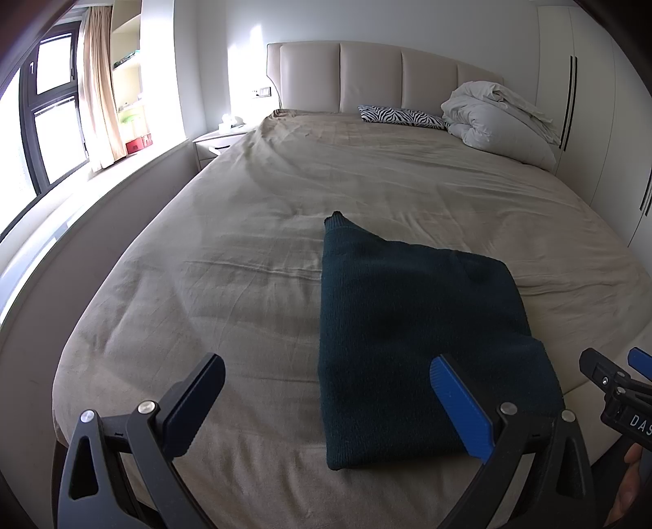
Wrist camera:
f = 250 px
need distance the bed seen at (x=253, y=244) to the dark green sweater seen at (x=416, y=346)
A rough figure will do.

My estimate is 11 in.

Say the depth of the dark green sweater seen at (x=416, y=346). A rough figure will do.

Maybe 8 in.

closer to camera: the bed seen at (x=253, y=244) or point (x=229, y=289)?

It looks like point (x=229, y=289) is nearer.

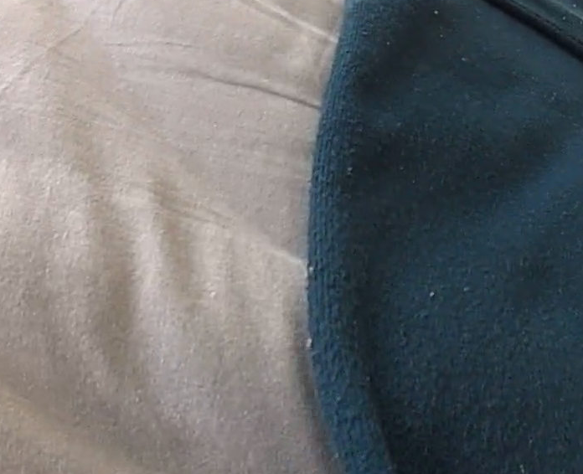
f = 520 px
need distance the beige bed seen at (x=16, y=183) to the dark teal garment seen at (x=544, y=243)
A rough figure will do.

My estimate is 7 in.

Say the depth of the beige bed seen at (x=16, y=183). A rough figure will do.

Maybe 5 in.

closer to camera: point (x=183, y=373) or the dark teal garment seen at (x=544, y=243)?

It looks like point (x=183, y=373) is nearer.

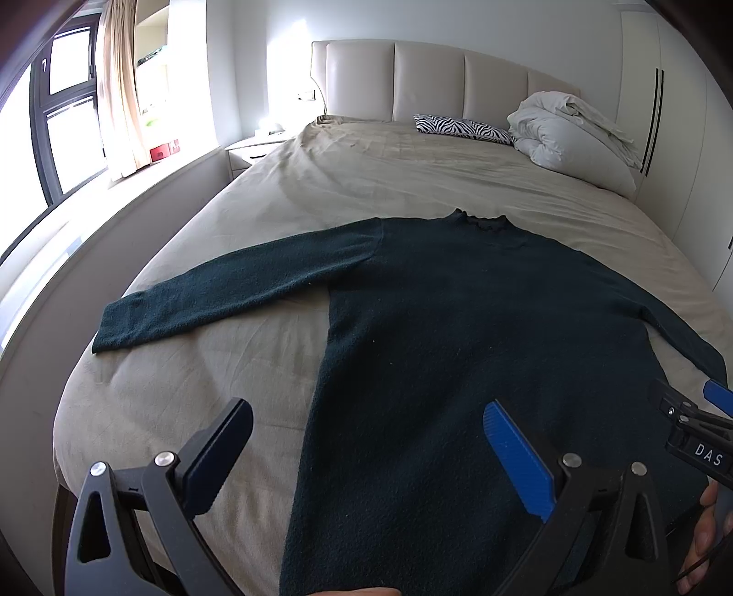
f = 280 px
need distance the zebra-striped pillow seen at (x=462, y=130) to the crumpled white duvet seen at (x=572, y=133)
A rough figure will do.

My estimate is 28 in.

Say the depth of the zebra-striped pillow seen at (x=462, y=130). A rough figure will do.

Maybe 54 in.

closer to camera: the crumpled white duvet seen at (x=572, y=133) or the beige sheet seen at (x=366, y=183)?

It looks like the beige sheet is nearer.

